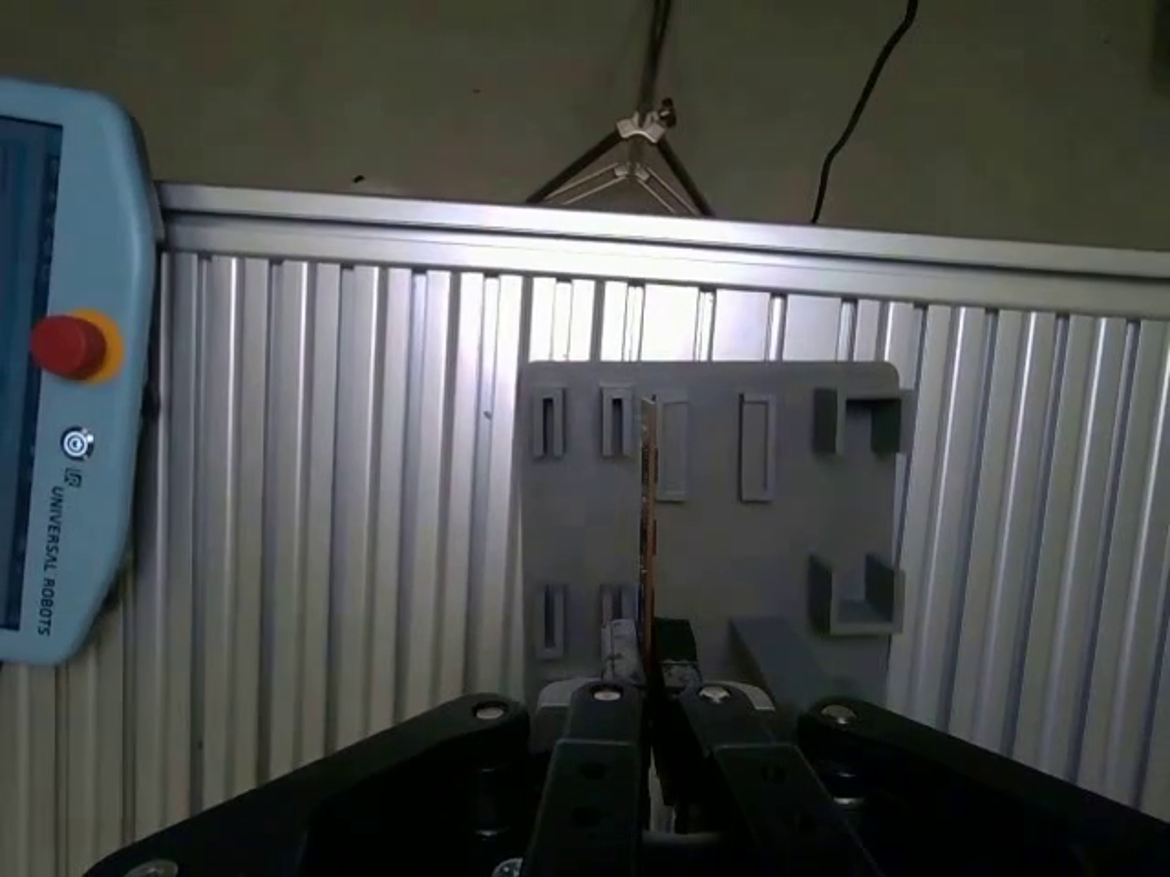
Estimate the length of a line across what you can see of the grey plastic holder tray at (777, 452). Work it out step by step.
Actual span ≈ 20.5 cm
Edge pixels: (524, 526), (893, 531)
Span in the image = √((893 - 524)² + (531 - 526)²) = 369 px
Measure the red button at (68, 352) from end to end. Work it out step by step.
Actual span ≈ 2.9 cm
Edge pixels: (68, 315), (68, 377)
Span in the image = 377 - 315 = 62 px
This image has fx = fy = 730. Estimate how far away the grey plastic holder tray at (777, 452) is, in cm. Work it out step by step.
Distance from the camera = focal length × actual span / span in the image = 730 × 20.5 / 369 = 40.6 cm
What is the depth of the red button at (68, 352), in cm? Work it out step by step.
Distance from the camera = focal length × actual span / span in the image = 730 × 2.9 / 62 = 34.1 cm
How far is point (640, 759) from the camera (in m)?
0.098
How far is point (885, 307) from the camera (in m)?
0.398
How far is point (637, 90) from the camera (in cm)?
110.1
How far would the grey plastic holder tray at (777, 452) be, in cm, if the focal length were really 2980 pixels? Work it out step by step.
Distance from the camera = focal length × actual span / span in the image = 2980 × 20.5 / 369 = 165.6 cm
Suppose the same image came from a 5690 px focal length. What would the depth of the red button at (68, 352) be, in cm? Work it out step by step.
Distance from the camera = focal length × actual span / span in the image = 5690 × 2.9 / 62 = 266.1 cm
